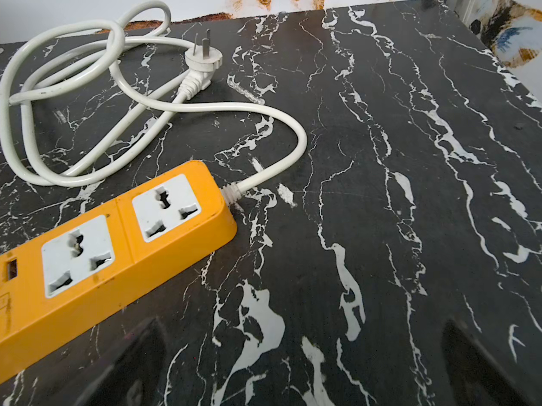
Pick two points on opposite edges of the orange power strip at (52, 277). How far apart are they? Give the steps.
Actual size: about 5.7 cm
Opposite edges: (30, 240), (85, 331)
Size in the image = sqrt((85 - 30)^2 + (331 - 240)^2) = 106 px
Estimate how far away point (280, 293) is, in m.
0.171
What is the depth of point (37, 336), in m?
0.144
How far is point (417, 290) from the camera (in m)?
0.169
